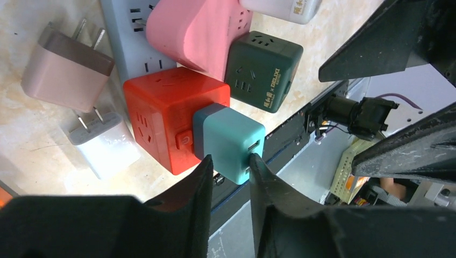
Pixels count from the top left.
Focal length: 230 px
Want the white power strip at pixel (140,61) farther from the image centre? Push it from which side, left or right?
right
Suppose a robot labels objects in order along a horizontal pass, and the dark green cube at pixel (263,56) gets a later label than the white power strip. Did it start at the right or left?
left
